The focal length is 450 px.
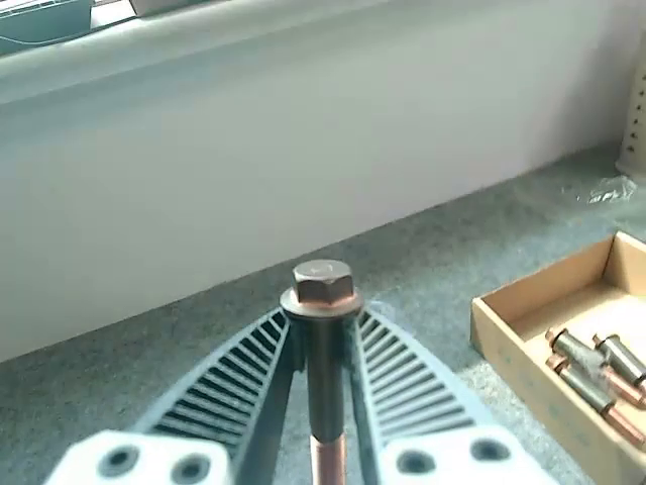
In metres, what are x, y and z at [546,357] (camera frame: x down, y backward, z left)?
(0.094, -0.375, -0.183)

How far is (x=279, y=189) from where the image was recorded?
480 mm

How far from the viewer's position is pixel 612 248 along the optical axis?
40.8 cm

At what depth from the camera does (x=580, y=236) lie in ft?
1.627

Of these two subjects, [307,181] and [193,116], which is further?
[307,181]

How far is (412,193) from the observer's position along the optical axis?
0.548 meters

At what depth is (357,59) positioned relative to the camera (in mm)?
444

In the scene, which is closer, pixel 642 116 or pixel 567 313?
pixel 567 313

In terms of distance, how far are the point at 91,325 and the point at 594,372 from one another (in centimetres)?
46.5

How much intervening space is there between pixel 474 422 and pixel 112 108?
0.395 meters

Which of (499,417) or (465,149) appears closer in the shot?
(499,417)

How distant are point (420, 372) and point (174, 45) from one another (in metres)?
0.349

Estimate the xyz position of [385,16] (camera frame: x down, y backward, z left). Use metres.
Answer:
(-0.213, -0.432, -0.059)

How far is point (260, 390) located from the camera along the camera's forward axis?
96mm

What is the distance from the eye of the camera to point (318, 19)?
15.43 inches

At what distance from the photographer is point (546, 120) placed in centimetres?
56.9

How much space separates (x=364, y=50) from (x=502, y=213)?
0.259 m
